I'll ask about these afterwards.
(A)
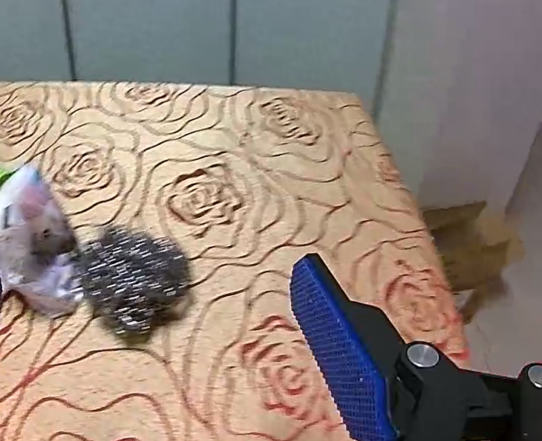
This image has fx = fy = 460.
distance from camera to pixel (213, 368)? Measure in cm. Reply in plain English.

Roughly 22.6 cm.

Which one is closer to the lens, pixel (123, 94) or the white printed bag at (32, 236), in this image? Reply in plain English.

The nearer one is the white printed bag at (32, 236).

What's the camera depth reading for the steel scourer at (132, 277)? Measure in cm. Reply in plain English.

About 21.6 cm.

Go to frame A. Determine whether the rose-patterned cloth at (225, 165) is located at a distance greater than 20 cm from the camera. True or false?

True.

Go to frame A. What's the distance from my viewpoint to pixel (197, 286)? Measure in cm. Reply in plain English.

Roughly 26.5 cm.

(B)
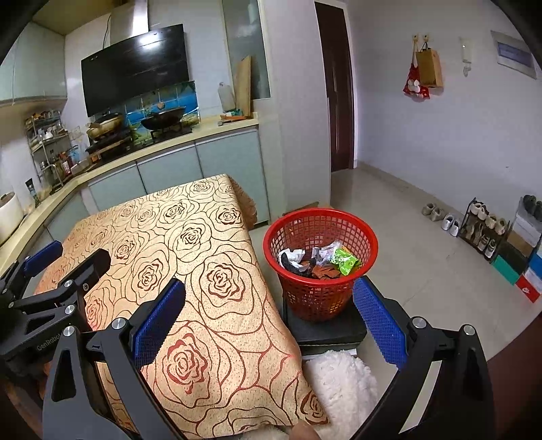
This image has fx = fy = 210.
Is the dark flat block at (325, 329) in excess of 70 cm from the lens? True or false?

False.

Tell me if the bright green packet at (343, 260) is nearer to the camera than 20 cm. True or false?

False.

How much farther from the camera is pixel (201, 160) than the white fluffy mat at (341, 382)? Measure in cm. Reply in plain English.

88.8 cm behind.

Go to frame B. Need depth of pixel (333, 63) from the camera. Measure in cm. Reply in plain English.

About 162.1 cm from the camera.

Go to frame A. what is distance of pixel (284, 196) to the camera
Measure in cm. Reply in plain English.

33.6 cm or so.

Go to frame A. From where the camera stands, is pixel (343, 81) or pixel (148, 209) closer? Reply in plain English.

Pixel (148, 209) is closer to the camera.

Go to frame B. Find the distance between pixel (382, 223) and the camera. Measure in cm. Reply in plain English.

Close to 141.1 cm.

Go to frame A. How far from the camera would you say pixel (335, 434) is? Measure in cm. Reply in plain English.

Estimated at 20.6 cm.

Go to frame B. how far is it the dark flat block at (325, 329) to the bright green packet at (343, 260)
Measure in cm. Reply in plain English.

They're about 15.8 cm apart.

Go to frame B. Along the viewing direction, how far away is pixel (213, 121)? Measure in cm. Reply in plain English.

Roughly 134.5 cm from the viewpoint.

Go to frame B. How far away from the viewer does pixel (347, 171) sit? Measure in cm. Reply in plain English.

It's 226.7 cm away.

